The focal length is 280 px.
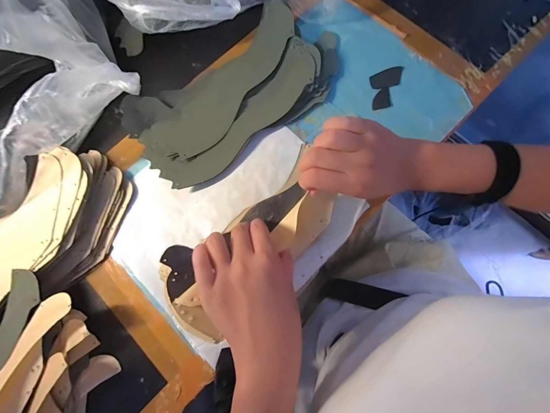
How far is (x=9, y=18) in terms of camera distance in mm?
259

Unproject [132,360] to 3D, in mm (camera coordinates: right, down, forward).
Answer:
(-169, 182, 332)

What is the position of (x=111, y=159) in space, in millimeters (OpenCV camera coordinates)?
(-227, -65, 390)

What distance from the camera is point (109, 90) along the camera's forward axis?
33.7 centimetres

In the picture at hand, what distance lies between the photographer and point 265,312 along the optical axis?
23.0cm

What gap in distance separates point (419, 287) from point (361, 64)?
333 mm

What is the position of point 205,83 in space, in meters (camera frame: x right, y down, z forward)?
(-0.094, -0.165, 0.376)

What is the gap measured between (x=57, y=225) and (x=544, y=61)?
4.661 ft

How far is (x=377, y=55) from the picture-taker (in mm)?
409

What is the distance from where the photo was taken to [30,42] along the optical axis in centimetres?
26.7

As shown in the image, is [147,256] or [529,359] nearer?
[529,359]

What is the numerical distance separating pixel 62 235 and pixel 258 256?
0.801 ft

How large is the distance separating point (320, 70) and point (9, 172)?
390mm

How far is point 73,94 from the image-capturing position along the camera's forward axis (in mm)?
296

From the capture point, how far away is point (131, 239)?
1.173 feet

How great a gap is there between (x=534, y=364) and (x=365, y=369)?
11.8 cm

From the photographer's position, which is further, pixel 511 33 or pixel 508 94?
pixel 508 94

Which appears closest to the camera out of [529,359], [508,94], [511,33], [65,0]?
[529,359]

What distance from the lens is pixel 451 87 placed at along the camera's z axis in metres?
0.393

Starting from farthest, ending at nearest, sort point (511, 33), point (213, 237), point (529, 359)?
point (511, 33) > point (213, 237) > point (529, 359)

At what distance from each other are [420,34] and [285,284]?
41.5 cm

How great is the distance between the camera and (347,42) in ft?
1.356

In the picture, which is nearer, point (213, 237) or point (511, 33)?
point (213, 237)
